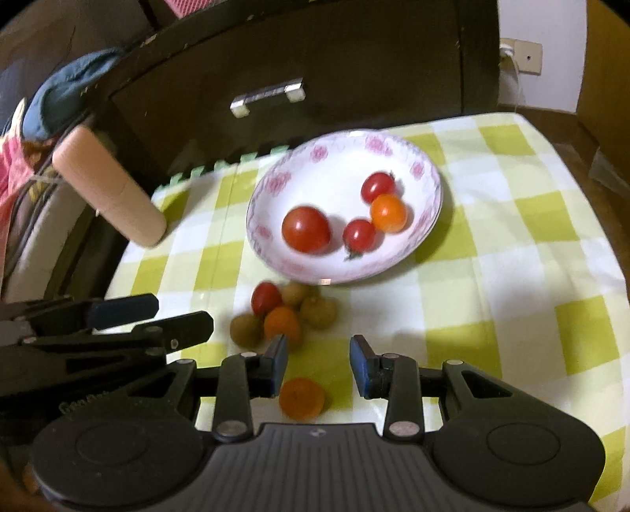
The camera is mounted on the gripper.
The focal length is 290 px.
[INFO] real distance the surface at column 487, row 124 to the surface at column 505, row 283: 21.0 cm
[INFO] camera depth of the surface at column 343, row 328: 23.5 cm
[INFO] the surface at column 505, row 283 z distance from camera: 20.5 cm
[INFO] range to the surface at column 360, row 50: 24.6 cm
